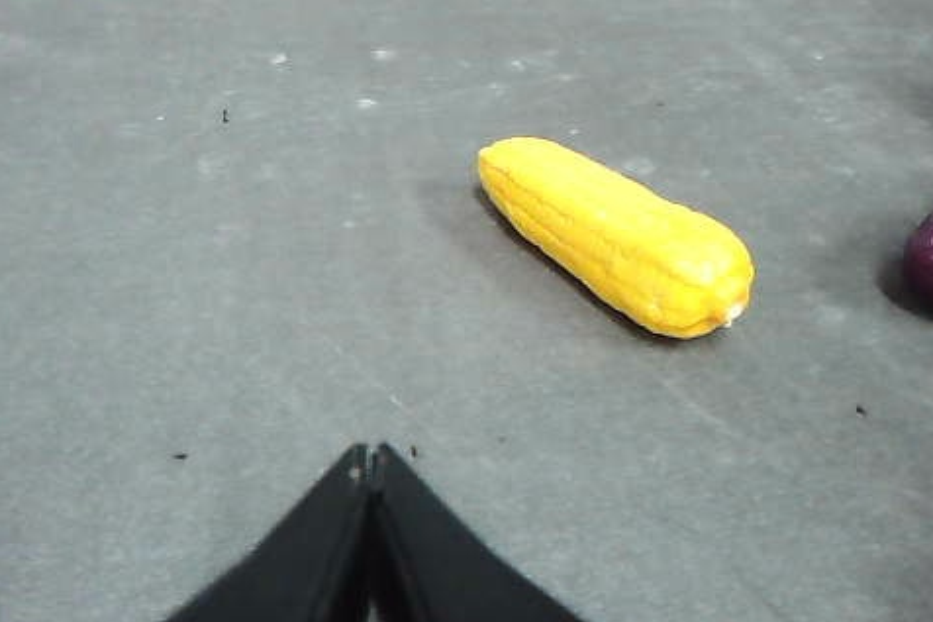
(1) fingertips to the yellow chunk at <665, 263>, forward component along the gripper's axis only? Answer in cm. Tell me briefly.
Solution: 16.6 cm.
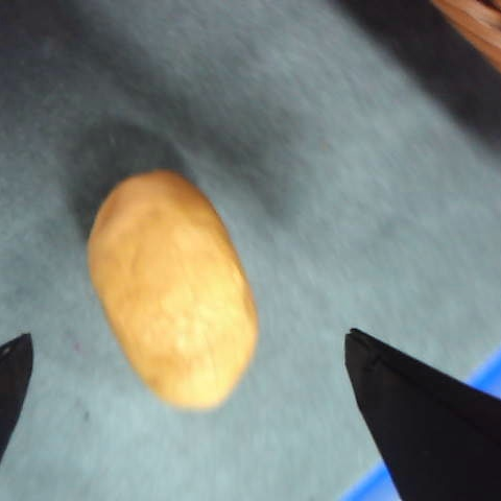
(2) fingertips to the wicker basket at <487, 23>, forward component along the gripper's axis only? Answer in cm. Tell me briefly.
Solution: 6.9 cm.
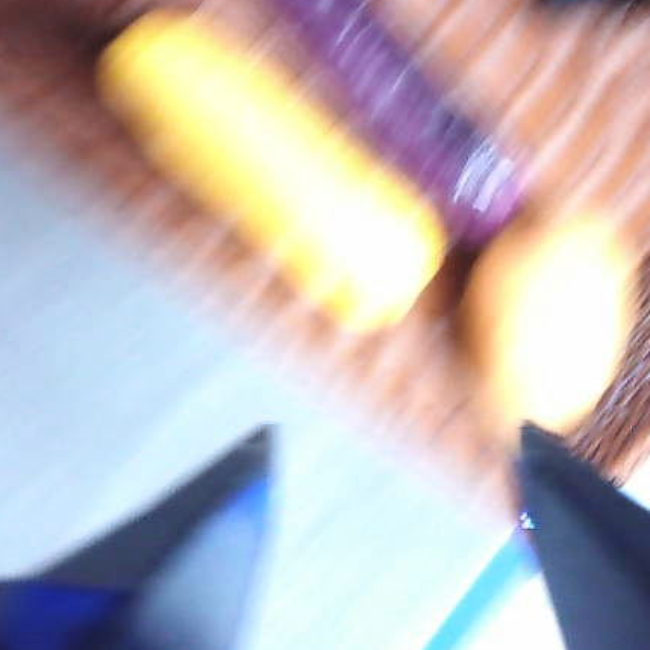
(3) fingertips to the long yellow vegetable at <220, 118>, forward component along the gripper's axis only? Answer in cm. Tell me briefly.
Solution: 15.8 cm.
